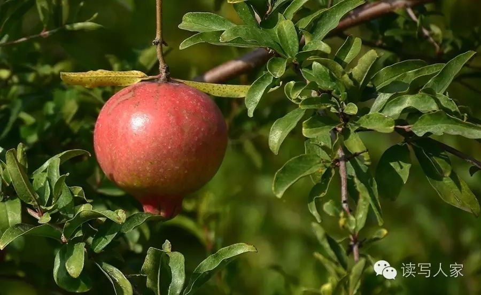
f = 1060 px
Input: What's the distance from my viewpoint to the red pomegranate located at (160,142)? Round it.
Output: 58 centimeters.
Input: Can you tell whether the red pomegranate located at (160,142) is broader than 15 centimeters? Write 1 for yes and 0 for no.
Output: 0
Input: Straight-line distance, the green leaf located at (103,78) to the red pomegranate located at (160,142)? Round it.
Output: 6 centimeters.
